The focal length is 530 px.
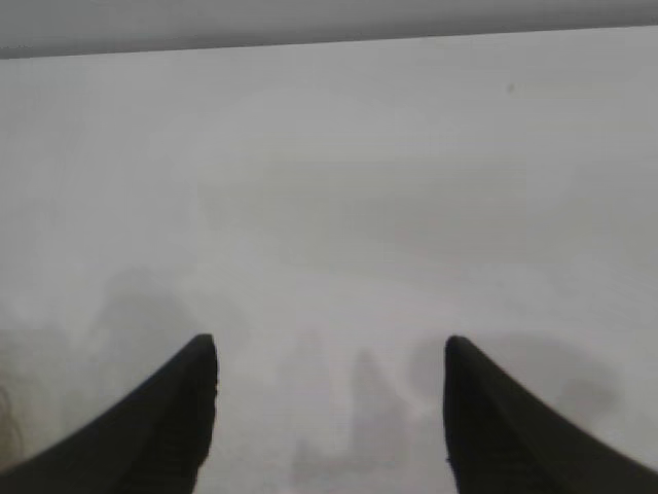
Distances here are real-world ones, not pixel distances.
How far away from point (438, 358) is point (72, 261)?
10.62 inches

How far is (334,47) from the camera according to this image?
0.402 meters

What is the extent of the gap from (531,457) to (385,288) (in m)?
0.220

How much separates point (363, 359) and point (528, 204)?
12.4 centimetres

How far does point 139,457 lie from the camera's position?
76mm

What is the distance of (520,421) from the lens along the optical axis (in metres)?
0.085

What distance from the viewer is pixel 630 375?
0.240 metres

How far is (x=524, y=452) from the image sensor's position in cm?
7.8

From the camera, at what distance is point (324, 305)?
0.997 ft

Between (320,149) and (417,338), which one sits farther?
(320,149)

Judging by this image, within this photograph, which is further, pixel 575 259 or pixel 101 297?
pixel 101 297

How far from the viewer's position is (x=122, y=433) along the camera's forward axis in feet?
0.262

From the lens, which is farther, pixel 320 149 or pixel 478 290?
pixel 320 149

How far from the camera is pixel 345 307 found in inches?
11.78

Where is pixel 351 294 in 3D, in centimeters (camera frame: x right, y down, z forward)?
(1.1, 3.4, 30.1)

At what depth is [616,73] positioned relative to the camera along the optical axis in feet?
1.016

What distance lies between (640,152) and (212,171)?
0.871 ft

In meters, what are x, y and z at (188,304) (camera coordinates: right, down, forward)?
(-0.091, 0.043, 0.336)

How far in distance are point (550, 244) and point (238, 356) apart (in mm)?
184

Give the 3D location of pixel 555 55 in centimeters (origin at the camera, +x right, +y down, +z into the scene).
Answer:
(13.8, -11.2, 33.0)

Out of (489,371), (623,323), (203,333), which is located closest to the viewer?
(489,371)

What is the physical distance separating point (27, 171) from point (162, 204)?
0.147m

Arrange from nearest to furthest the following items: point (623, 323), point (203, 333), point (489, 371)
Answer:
1. point (489, 371)
2. point (623, 323)
3. point (203, 333)
